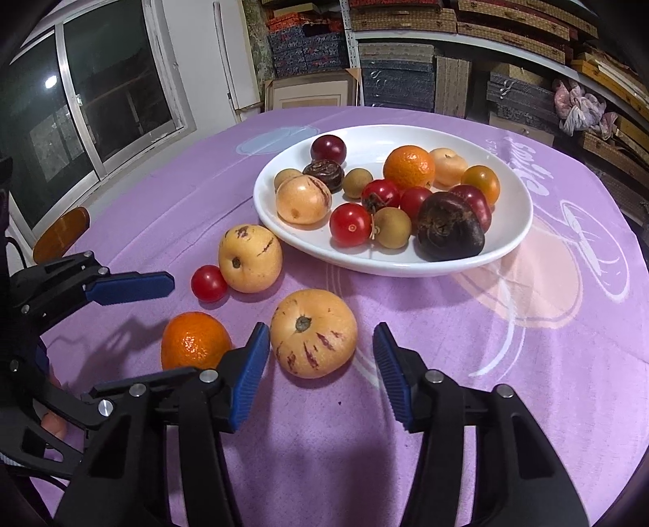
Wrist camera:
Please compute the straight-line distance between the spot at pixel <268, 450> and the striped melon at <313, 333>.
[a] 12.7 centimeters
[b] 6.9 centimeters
[b]
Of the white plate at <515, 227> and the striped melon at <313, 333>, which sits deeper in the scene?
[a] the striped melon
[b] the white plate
[b]
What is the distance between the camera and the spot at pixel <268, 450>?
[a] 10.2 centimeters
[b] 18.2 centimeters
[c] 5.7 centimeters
[a]
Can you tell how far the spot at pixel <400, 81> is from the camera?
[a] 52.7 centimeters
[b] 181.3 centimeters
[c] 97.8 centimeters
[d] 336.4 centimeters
[c]
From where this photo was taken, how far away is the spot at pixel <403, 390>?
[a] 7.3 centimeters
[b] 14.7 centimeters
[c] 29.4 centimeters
[a]
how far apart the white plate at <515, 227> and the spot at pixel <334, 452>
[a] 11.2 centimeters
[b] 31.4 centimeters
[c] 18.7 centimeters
[c]
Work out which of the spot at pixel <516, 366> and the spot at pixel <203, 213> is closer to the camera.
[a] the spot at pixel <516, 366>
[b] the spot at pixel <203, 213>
[a]
